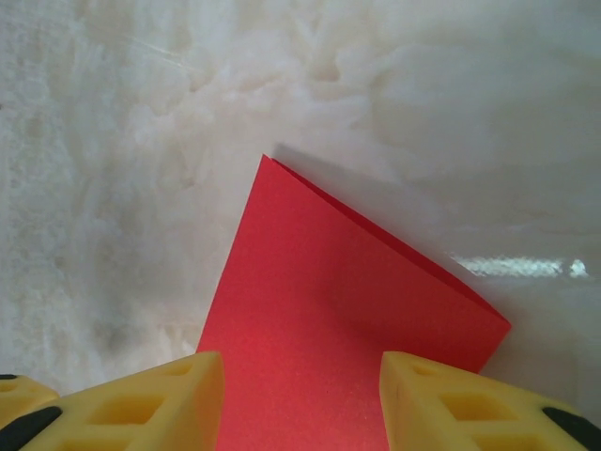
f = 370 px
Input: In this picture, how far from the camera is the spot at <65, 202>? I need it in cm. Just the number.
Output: 28.6
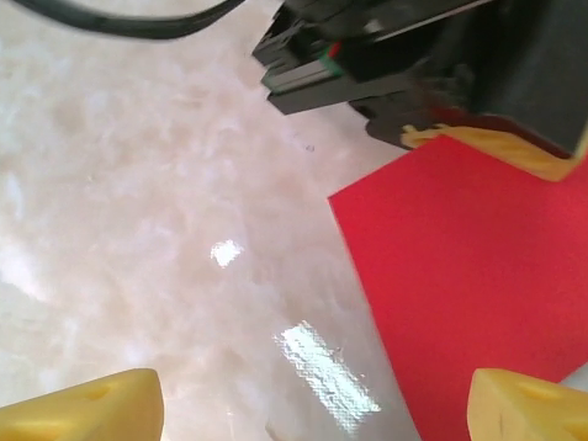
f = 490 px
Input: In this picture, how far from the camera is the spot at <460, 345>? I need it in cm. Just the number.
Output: 17.7
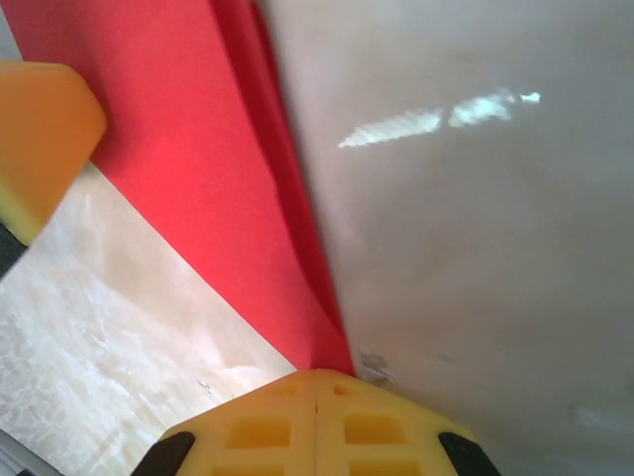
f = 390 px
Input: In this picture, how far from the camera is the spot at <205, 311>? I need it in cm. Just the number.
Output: 10.9
